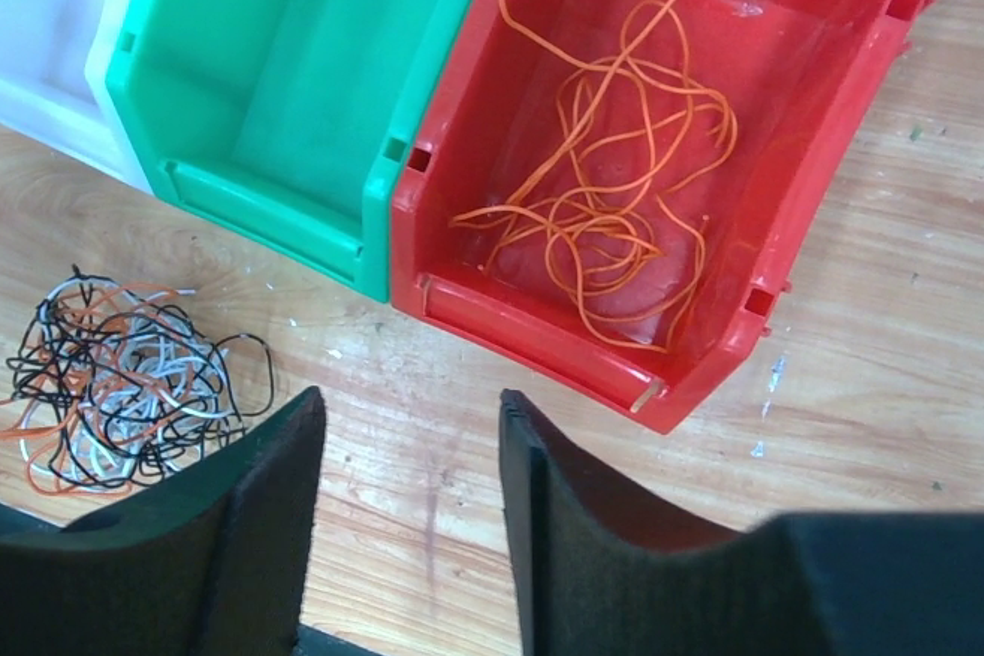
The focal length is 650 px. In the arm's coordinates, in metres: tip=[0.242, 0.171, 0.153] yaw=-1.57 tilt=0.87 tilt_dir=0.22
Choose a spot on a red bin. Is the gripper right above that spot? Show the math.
Red bin: at (709, 341)
Where the gripper would land: (506, 358)
Gap right in the image ≈ 0.075 m
Gap up in the image ≈ 0.012 m
Image right, in the arm's axes = (cos(yaw), sin(yaw)) = (cos(-1.57), sin(-1.57)) = (0.001, -1.000)
Image up, in the arm's axes = (-sin(yaw), cos(yaw)) = (1.000, 0.001)
Move = gap right · image right + gap up · image up = 0.075 · (0.001, -1.000) + 0.012 · (1.000, 0.001) = (0.012, -0.075) m
Goal = tip + move = (0.242, 0.171) + (0.012, -0.075) = (0.254, 0.096) m
Length of the move = √(0.012² + (-0.075)²) = 0.076 m
Lined up (within 0.02 m)? 0.076 ≥ 0.02, so no
